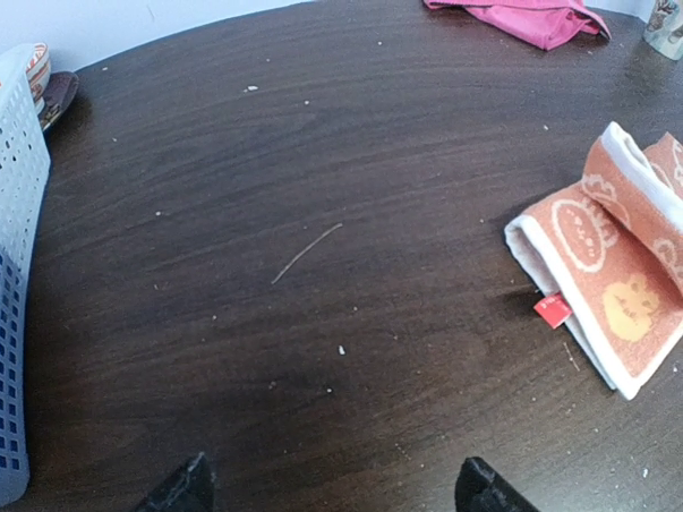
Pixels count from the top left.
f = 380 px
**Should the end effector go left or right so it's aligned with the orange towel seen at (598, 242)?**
Right.

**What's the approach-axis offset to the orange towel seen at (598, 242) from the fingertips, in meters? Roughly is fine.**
0.13 m.

